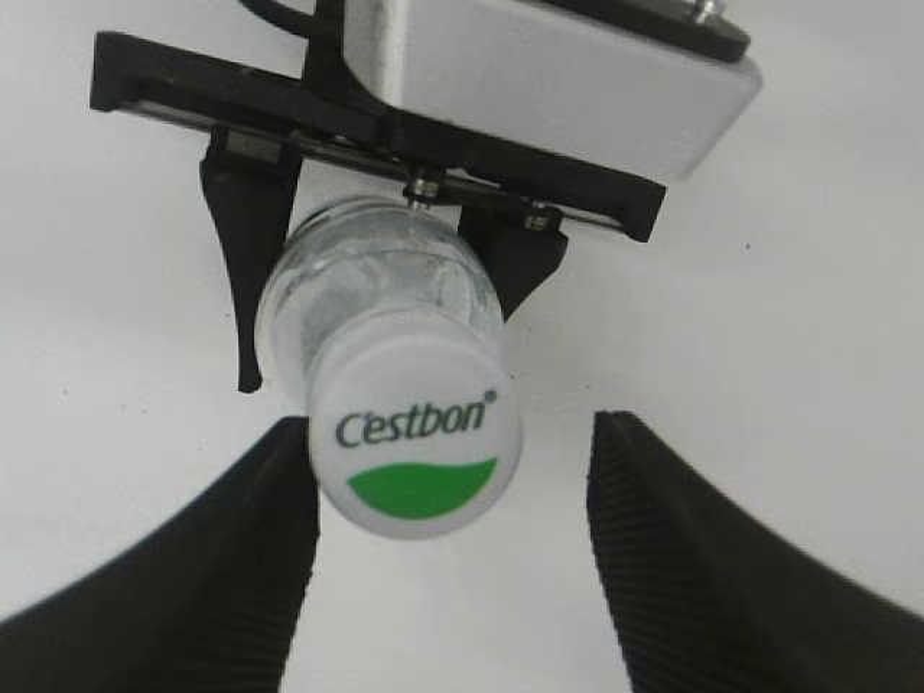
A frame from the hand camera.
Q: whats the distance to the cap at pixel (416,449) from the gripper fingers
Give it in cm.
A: 2.4
